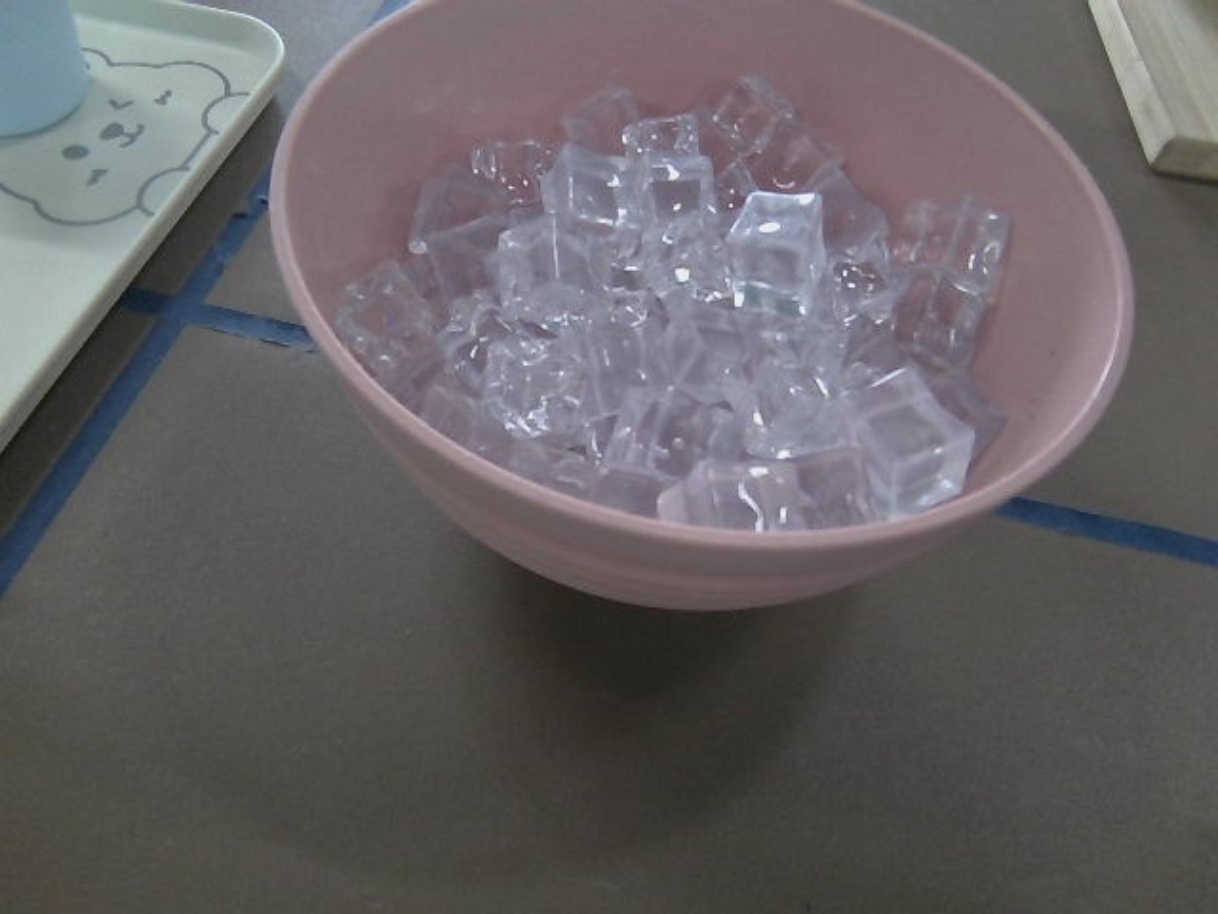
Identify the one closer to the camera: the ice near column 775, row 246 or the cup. the ice
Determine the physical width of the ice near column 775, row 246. 2.4 cm
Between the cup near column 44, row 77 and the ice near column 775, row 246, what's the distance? 28.4 cm
